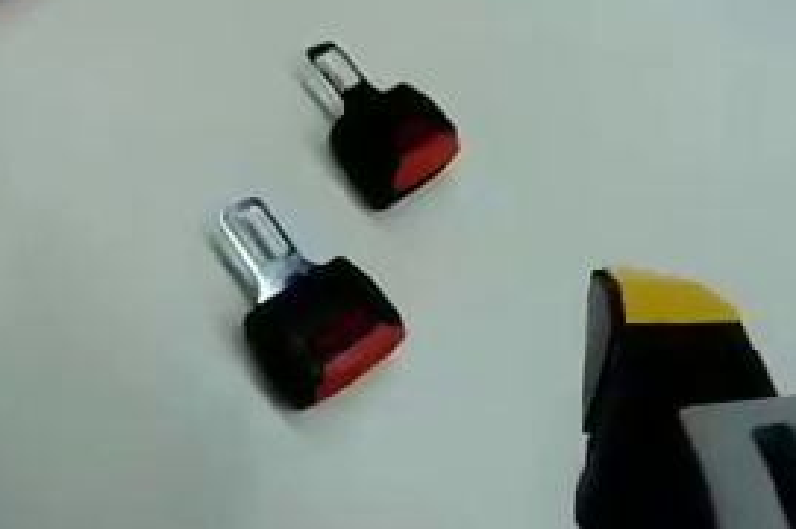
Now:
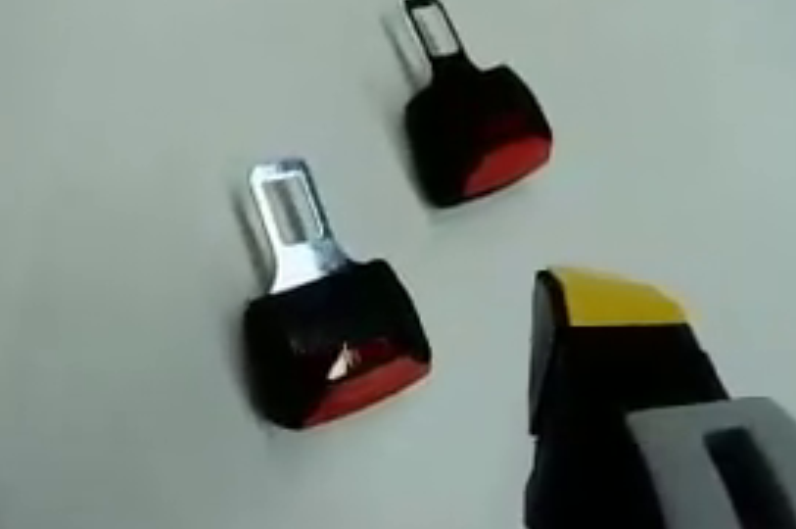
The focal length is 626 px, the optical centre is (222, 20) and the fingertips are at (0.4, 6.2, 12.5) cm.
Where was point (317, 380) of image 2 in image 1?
[316, 365]
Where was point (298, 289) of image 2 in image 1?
[278, 296]
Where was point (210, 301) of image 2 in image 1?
[210, 322]
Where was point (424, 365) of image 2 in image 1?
[399, 330]
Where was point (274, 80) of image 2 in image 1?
[215, 139]
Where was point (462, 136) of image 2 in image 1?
[381, 148]
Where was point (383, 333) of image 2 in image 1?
[357, 313]
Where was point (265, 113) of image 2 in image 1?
[210, 164]
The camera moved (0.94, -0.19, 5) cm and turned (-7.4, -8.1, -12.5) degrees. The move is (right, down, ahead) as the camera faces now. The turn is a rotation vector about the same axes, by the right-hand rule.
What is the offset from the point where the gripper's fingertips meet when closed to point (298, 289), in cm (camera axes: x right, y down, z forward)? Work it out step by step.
Same point in image 1: (278, 296)
Lens distortion: noticeable, but triangulation still works here
Without the rotation = (278, 296) rotated by (7.4, 8.1, 12.5) degrees = (312, 223)
Shift in y = 223 - 289 = -66 px
Pixels from centre = 223 - 20 = 203 px
Depth = (focal length * move down - pixels from centre * move ahead) / shift = (626 * (-0.19) - 203 * 5) / (-66) = (-118.94 - 1015) / (-66) = -1133.94 / (-66) = 17.2 cm
Right of the camera: about 2.2 cm
Down from the camera: about 8.0 cm
From the fingertips = (right, down, depth) - fingertips = (2.2, 8.0, 17.2) - (0.4, 6.2, 12.5) = (1.8, 1.8, 4.7) cm
Between the fingers? no
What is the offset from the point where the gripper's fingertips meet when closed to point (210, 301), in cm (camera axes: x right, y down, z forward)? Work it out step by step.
Same point in image 1: (210, 322)
Lens distortion: too large to triangulate
Depth: about 18.8 cm
Right of the camera: about -0.4 cm
Down from the camera: about 9.1 cm
From the fingertips = (right, down, depth) - fingertips = (-0.4, 9.1, 18.8) - (0.4, 6.2, 12.5) = (-0.8, 2.9, 6.3) cm
Between the fingers? no
